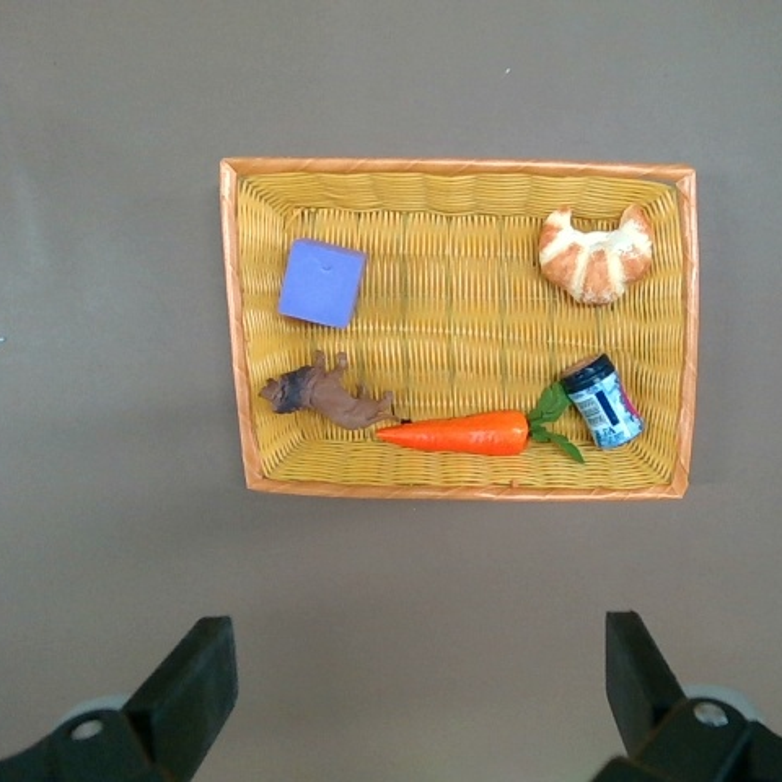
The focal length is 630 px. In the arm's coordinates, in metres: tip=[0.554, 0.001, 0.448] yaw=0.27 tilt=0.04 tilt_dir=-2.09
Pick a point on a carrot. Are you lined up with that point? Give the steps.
Carrot: at (499, 432)
Spot straight below the gripper: (462, 388)
Error right in the image: about 0.034 m
Error up in the image: about -0.037 m
Image right, in the arm's axes = (cos(yaw), sin(yaw)) = (cos(0.27), sin(0.27)) = (0.964, 0.267)
Image up, in the arm's axes = (-sin(yaw), cos(yaw)) = (-0.267, 0.964)
Move = error right * image right + error up * image up = 0.034 * (0.964, 0.267) + (-0.037) * (-0.267, 0.964) = (0.043, -0.027) m
New position = tip + move = (0.554, 0.001) + (0.043, -0.027) = (0.597, -0.026) m
Distance to move = sqrt(0.043^2 + (-0.027)^2) = 0.051 m
Lined up (within 0.02 m)? 0.051 >= 0.02, so no
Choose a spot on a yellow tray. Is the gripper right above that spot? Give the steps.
Yellow tray: at (463, 329)
Spot straight below the gripper: (462, 388)
Error right in the image: about 0.002 m
Error up in the image: about 0.056 m
Image right, in the arm's axes = (cos(yaw), sin(yaw)) = (cos(0.27), sin(0.27)) = (0.964, 0.267)
Image up, in the arm's axes = (-sin(yaw), cos(yaw)) = (-0.267, 0.964)
Move = error right * image right + error up * image up = 0.002 * (0.964, 0.267) + 0.056 * (-0.267, 0.964) = (-0.013, 0.055) m
New position = tip + move = (0.554, 0.001) + (-0.013, 0.055) = (0.541, 0.056) m
Distance to move = sqrt((-0.013)^2 + 0.055^2) = 0.057 m
Lined up (within 0.02 m)? 0.057 >= 0.02, so no
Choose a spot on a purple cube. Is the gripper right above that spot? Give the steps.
Purple cube: at (325, 272)
Spot straight below the gripper: (462, 388)
Error right in the image: about -0.111 m
Error up in the image: about 0.108 m
Image right, in the arm's axes = (cos(yaw), sin(yaw)) = (cos(0.27), sin(0.27)) = (0.964, 0.267)
Image up, in the arm's axes = (-sin(yaw), cos(yaw)) = (-0.267, 0.964)
Move = error right * image right + error up * image up = -0.111 * (0.964, 0.267) + 0.108 * (-0.267, 0.964) = (-0.136, 0.074) m
New position = tip + move = (0.554, 0.001) + (-0.136, 0.074) = (0.418, 0.075) m
Distance to move = sqrt((-0.136)^2 + 0.074^2) = 0.155 m
Lined up (within 0.02 m)? 0.155 >= 0.02, so no
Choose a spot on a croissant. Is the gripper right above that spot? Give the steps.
Croissant: at (593, 267)
Spot straight below the gripper: (462, 388)
Error right in the image: about 0.115 m
Error up in the image: about 0.109 m
Image right, in the arm's axes = (cos(yaw), sin(yaw)) = (cos(0.27), sin(0.27)) = (0.964, 0.267)
Image up, in the arm's axes = (-sin(yaw), cos(yaw)) = (-0.267, 0.964)
Move = error right * image right + error up * image up = 0.115 * (0.964, 0.267) + 0.109 * (-0.267, 0.964) = (0.082, 0.136) m
New position = tip + move = (0.554, 0.001) + (0.082, 0.136) = (0.636, 0.137) m
Distance to move = sqrt(0.082^2 + 0.136^2) = 0.159 m
Lined up (within 0.02 m)? 0.159 >= 0.02, so no
